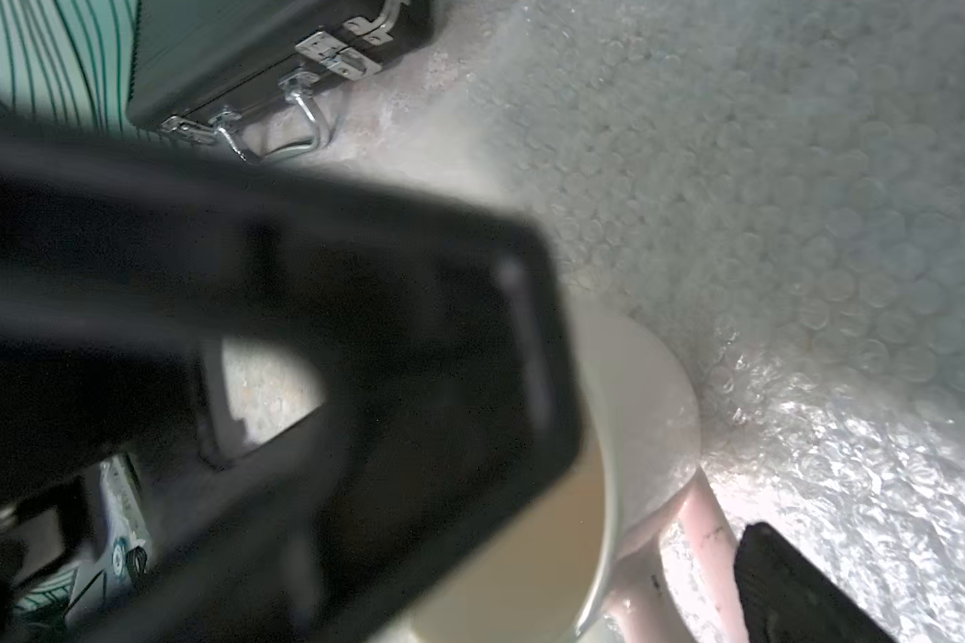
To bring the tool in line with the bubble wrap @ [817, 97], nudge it right.
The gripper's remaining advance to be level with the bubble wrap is 4.5 inches.
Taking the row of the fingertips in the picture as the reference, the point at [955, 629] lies below it.
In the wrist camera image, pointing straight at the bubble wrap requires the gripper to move up.
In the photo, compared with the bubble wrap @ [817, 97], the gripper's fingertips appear lower.
